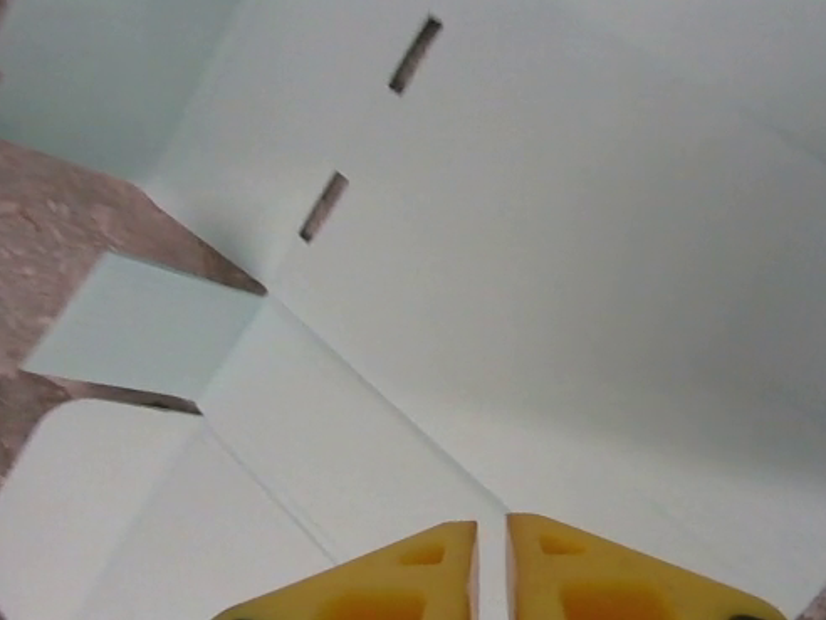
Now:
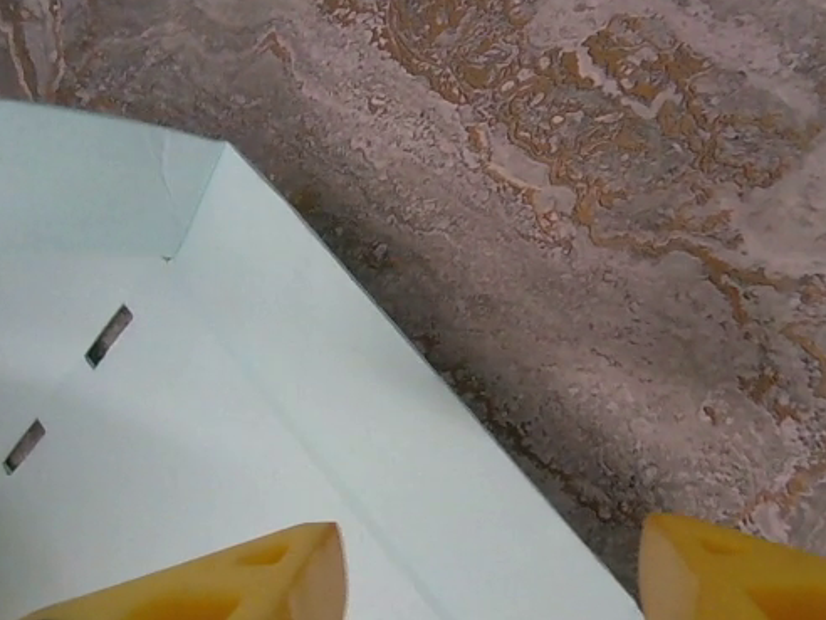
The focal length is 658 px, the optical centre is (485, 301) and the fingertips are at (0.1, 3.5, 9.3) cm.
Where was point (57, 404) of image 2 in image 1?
[359, 146]
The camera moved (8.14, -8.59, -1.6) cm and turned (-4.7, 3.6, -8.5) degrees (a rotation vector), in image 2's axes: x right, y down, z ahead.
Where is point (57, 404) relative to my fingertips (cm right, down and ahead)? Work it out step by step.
In image 1: (359, 146)
Lens distortion: small
With the camera's turn undone = (359, 146) rotated by (4.7, -3.6, 8.5) degrees = (342, 65)
Shift in y = 65 - 404 = -339 px
Pixels from centre = 65 - 301 = -236 px
Depth = (focal length × move down - pixels from centre × move ahead) / shift = (658 × (-8.59) - (-236) × (-1.6)) / (-339) = (-5652.22 - 377.6) / (-339) = -6029.82 / (-339) = 17.8 cm
Right of the camera = (x - centre x) × depth / focal length = (57 - 485) × 17.8 / 658 = -11.6 cm
Down from the camera = (y - centre y) × depth / focal length = (404 - 301) × 17.8 / 658 = 2.8 cm
From the fingertips = (right, down, depth) - fingertips = (-11.6, 2.8, 17.8) - (0.1, 3.5, 9.3) = (-11.7, -0.7, 8.5) cm
Between the fingers? no
